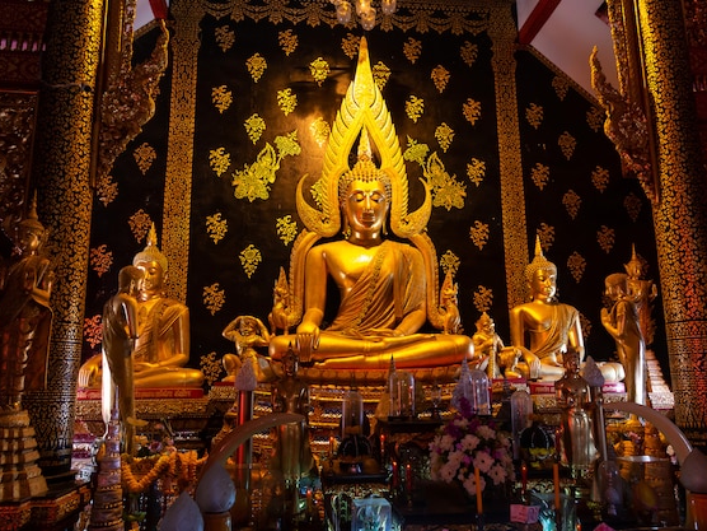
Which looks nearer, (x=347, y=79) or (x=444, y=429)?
(x=444, y=429)

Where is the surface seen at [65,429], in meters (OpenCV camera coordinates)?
(-1.63, 0.93, 3.53)

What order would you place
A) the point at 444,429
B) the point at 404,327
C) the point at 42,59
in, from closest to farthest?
the point at 444,429
the point at 42,59
the point at 404,327

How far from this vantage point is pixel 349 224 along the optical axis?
249 inches

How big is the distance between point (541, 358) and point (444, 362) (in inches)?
47.3

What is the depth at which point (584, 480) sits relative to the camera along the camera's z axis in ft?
9.00

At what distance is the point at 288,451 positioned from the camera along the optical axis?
8.99 ft

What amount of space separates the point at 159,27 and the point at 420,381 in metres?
4.70

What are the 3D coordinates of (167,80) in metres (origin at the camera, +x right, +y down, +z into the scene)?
(-1.97, -1.95, 6.56)

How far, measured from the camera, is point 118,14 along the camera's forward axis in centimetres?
440

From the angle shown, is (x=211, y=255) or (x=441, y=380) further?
(x=211, y=255)

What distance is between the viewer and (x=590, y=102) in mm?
6925

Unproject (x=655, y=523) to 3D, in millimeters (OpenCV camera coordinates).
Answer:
(1147, 980, 2325)

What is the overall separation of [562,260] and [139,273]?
4346mm

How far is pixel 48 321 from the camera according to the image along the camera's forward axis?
3.30m

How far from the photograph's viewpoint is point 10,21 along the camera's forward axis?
4.04 metres

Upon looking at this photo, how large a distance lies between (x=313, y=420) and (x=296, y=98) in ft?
12.0

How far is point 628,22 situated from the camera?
4867 mm

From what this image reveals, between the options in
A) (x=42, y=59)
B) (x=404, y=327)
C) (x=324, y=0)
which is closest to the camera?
(x=42, y=59)

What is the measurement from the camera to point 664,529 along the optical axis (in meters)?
2.00

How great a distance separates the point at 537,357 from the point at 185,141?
4.09 metres

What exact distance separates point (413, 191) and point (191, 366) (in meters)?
2.90
